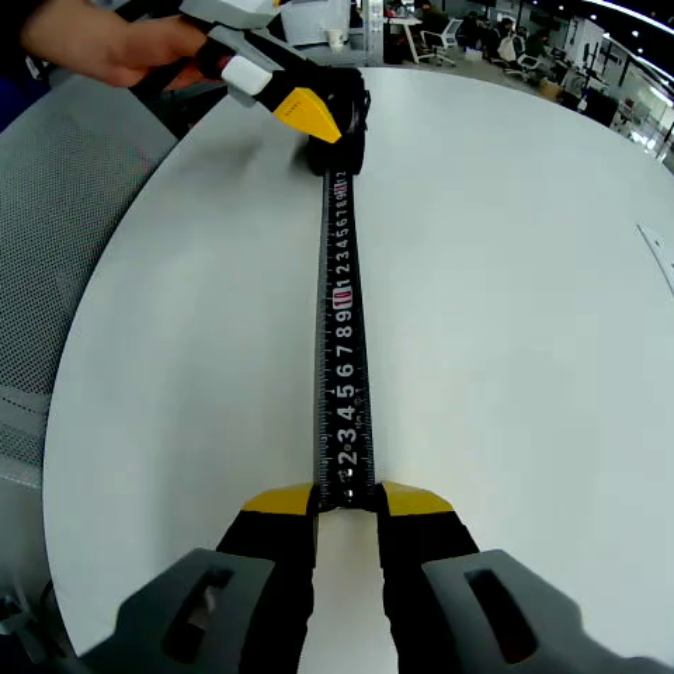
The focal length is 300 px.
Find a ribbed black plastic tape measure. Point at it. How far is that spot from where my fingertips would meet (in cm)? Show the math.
Where the fingertips would meet: pixel (348, 480), depth ≈ 12.5 cm
Ribbed black plastic tape measure: pixel (346, 466), depth ≈ 11.4 cm
Ahead = object depth - fingertip depth = 11.4 - 12.5 = -1.1 cm
Right of the fingertips ≈ -0.1 cm
Down from the fingertips ≈ -1.2 cm
Straight-line distance = √(ahead² + right² + down²) = √((-1.1)² + (-0.1)² + (-1.2)²) = 1.6 cm
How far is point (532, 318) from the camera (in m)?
0.157
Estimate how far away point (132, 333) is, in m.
0.170
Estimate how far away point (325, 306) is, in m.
0.151
